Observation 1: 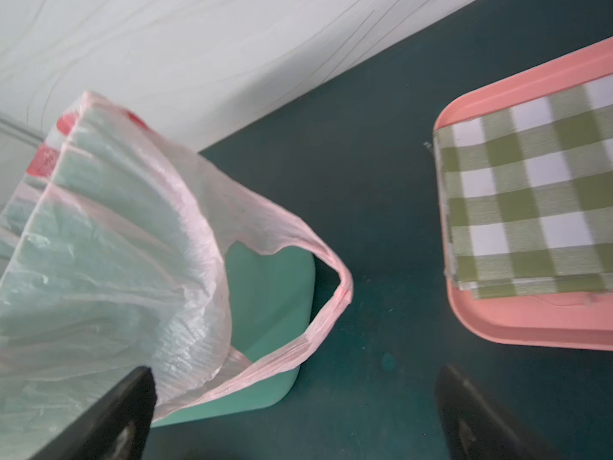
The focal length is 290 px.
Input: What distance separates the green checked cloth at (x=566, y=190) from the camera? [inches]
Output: 9.0 inches
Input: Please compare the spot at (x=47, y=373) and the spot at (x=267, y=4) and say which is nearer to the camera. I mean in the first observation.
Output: the spot at (x=47, y=373)
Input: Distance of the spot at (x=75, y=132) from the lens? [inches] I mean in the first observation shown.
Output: 5.9 inches
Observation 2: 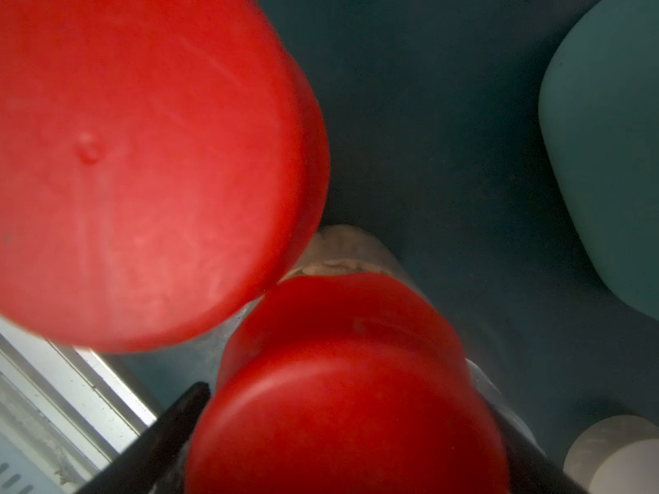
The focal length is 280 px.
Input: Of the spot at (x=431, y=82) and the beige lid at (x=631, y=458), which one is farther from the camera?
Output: the beige lid at (x=631, y=458)
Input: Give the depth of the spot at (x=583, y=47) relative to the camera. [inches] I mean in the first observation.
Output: 10.4 inches
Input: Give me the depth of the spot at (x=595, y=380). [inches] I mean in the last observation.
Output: 8.0 inches
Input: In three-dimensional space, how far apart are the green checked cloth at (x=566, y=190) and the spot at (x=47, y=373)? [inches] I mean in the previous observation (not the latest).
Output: 14.0 inches
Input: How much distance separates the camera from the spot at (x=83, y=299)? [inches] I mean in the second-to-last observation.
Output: 6.0 inches
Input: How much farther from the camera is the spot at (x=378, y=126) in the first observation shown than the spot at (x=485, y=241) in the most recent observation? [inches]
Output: 7.5 inches
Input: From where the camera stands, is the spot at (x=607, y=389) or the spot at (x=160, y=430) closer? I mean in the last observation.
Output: the spot at (x=160, y=430)
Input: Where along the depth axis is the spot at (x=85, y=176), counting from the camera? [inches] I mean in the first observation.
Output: 5.9 inches
